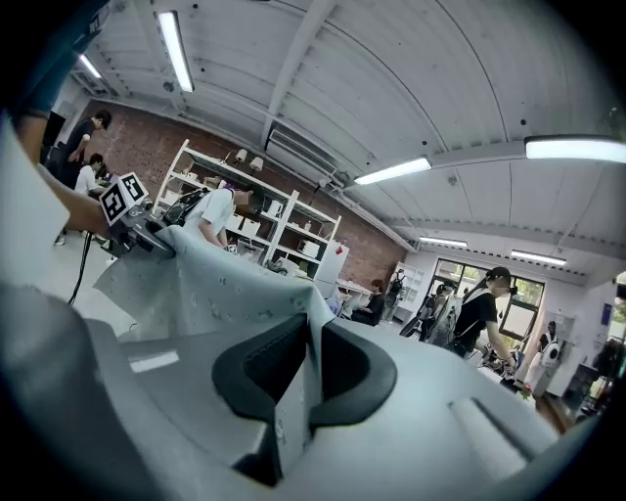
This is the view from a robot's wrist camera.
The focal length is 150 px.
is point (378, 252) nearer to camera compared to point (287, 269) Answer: No
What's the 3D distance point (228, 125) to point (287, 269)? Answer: 10.3 feet
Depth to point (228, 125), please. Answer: 7.5 feet
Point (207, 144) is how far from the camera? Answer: 7.4 feet
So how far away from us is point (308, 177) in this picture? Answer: 10.0 feet
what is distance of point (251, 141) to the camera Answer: 8.3 feet
